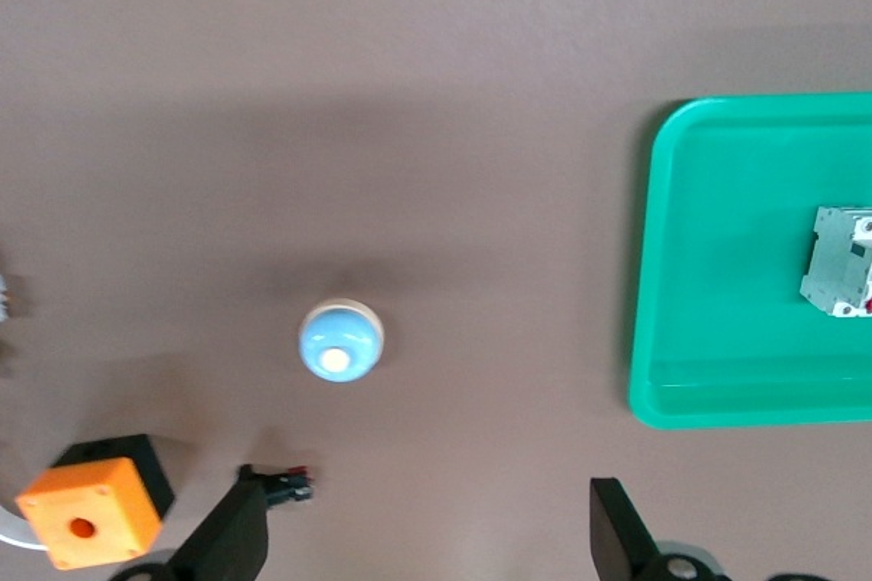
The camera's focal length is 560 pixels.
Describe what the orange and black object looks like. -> A box-shaped block with a round hole
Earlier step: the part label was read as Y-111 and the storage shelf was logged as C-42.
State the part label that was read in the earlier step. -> Y-111
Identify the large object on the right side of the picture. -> It is a green plastic tray.
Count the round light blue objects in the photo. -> There is one round light blue object.
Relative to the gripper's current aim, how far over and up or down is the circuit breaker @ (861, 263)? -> right: 286 millimetres; up: 51 millimetres
